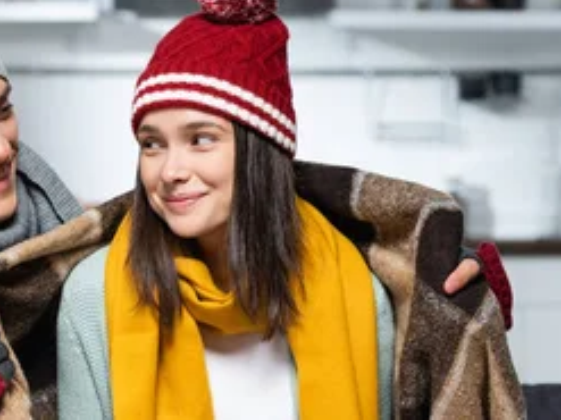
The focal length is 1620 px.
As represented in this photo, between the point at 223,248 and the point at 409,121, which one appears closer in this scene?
the point at 223,248

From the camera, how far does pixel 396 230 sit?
5.59ft

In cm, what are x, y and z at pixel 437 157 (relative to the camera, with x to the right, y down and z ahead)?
(46, -15, 475)

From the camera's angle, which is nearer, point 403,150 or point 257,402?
point 257,402

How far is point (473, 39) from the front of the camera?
4.74 m

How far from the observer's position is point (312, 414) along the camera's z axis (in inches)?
65.9

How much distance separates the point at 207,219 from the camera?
1.65 meters

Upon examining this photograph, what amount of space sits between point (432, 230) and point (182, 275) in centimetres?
27

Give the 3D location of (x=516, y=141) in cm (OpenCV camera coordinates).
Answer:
(70, -20, 477)

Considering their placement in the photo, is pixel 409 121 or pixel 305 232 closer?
pixel 305 232

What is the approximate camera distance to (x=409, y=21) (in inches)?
176

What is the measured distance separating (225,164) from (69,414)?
318 millimetres

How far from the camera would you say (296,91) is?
15.5ft

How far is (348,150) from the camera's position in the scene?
474 cm

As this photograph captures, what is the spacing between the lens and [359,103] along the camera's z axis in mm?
4744

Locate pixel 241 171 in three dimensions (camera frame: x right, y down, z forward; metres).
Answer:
(-0.04, -0.04, 1.66)

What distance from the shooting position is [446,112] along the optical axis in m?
4.76

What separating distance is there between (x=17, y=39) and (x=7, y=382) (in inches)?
123

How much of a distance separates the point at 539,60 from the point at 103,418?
3275 mm

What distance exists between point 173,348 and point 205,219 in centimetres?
15

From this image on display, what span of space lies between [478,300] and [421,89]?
3145 millimetres
